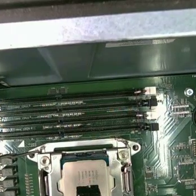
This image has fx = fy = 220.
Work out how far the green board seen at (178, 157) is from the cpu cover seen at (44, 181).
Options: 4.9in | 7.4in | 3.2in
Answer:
4.9in
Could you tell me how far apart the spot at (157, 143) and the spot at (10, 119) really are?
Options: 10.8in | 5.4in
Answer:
5.4in
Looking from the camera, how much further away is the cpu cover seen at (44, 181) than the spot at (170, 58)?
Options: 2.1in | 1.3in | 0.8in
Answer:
2.1in
